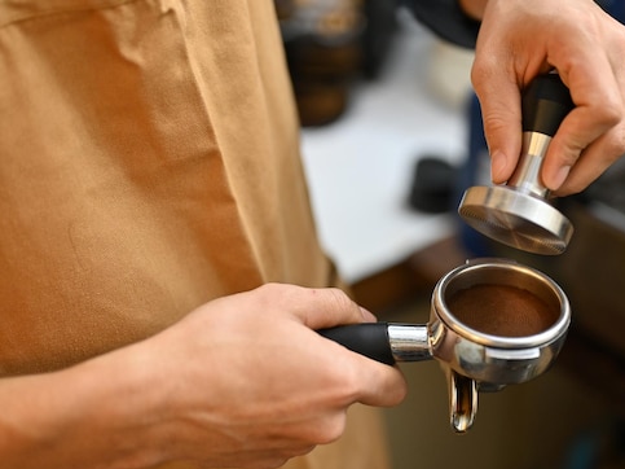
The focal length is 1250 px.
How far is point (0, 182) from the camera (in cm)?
59.0
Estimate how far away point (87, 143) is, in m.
0.616
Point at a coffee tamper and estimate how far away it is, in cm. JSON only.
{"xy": [524, 187], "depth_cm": 63.4}
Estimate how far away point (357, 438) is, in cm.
83.8
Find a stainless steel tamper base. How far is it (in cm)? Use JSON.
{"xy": [516, 219], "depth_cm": 62.3}
